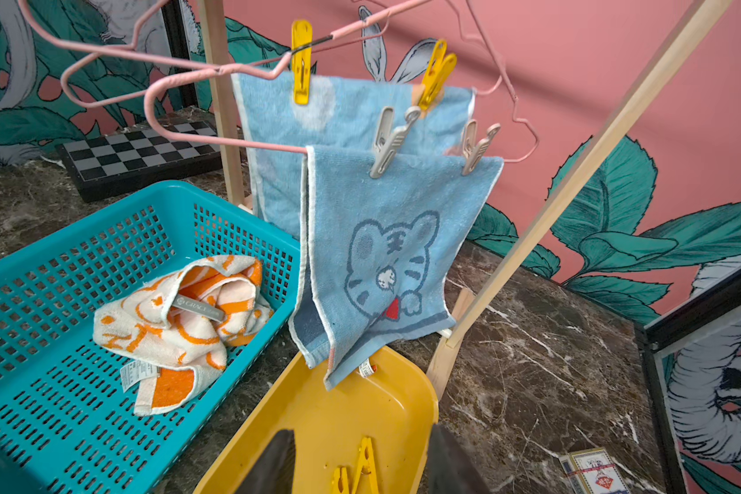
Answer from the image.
- the towel at column 141, row 328 horizontal offset from tool tip: left by 25.5 cm
- the basket at column 50, row 459 distance from fingertips: 36.5 cm
- the white tag at column 138, row 369 along-axis offset from the jaw tips: 18.9 cm
- forward gap from the jaw tips along the gripper's axis to the towel at column 141, row 328: 22.0 cm
- the clothespin at column 300, row 30 gripper-relative location: left by 4.9 cm, up by 14.6 cm and forward by 23.9 cm
- the white tag at column 138, row 369 L/R of the gripper: left
